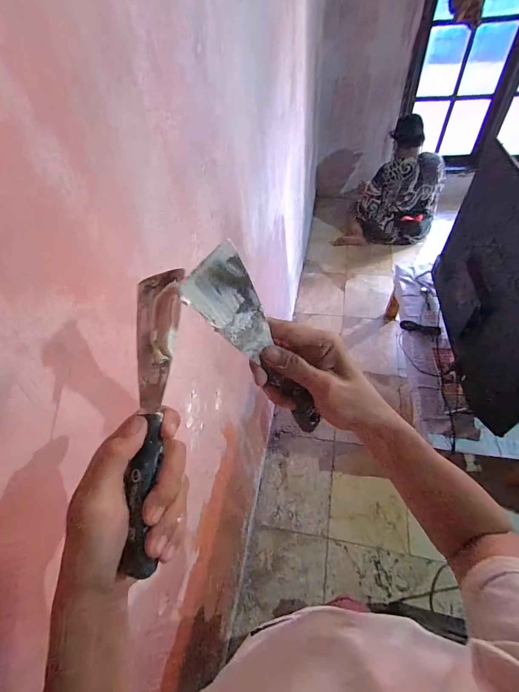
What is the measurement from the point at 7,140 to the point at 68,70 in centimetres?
9.7

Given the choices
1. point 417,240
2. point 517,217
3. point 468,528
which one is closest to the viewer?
point 468,528

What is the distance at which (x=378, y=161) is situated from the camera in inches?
98.70

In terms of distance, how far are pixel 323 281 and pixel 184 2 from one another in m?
1.94

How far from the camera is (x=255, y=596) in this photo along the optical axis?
1.23 meters

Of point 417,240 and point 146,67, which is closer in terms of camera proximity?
point 146,67

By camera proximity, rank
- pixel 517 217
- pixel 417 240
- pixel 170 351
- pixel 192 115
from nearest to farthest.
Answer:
pixel 170 351 < pixel 192 115 < pixel 517 217 < pixel 417 240

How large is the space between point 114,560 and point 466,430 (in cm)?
130.1

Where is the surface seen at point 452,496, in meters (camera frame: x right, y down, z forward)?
(0.199, 0.154, 0.345)

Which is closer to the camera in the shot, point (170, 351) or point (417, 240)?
point (170, 351)

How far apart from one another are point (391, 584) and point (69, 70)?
1.55m

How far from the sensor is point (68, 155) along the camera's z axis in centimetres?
27.3

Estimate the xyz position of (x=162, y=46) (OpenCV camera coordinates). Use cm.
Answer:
(-11.5, -35.4, 39.6)

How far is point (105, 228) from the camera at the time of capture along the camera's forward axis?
32.7 cm

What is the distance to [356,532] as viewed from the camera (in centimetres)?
134.4

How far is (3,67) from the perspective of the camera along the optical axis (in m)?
0.21

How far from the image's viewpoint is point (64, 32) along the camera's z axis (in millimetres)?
258

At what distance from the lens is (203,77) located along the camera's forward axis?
51.5cm

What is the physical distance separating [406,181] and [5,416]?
8.082 feet

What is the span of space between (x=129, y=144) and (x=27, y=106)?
5.24 inches

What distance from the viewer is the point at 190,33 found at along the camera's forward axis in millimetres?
464

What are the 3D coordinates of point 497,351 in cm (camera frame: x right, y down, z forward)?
(82.3, 2.0, 115.9)

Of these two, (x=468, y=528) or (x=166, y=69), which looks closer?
(x=468, y=528)
